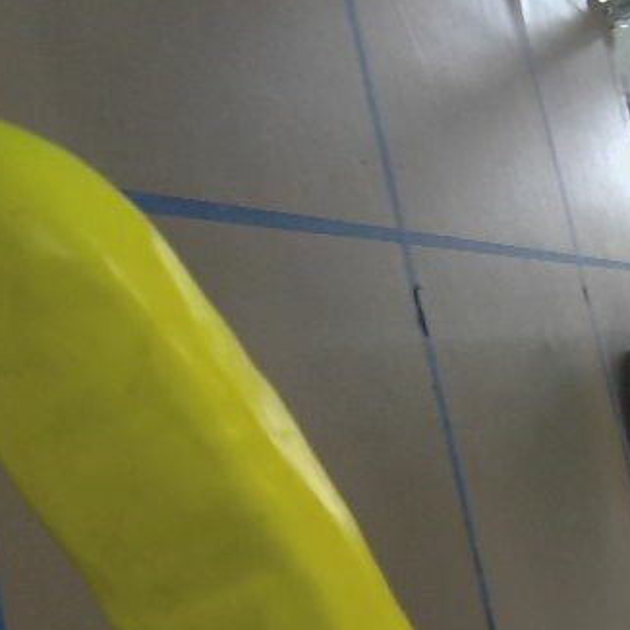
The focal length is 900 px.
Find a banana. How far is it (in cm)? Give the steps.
Location: (118, 400)
Endpoints: (66, 547), (288, 414)
Apparent span = √((288 - 66)² + (547 - 414)²) = 259 px
True span ≈ 3.9 cm
Depth = focal length × true span / apparent span = 900 × 3.9 / 259 = 13.6 cm
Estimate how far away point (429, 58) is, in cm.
76.3
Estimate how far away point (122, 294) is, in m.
0.13
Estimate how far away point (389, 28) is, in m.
0.71
